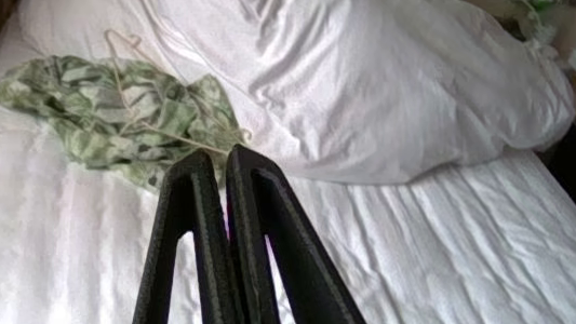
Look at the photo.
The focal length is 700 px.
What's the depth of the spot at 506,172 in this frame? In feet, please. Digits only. 4.8
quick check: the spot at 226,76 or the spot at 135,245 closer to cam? spot at 135,245
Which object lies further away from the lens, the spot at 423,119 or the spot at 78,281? spot at 423,119
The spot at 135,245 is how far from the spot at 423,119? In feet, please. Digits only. 1.9
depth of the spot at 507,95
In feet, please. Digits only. 4.6
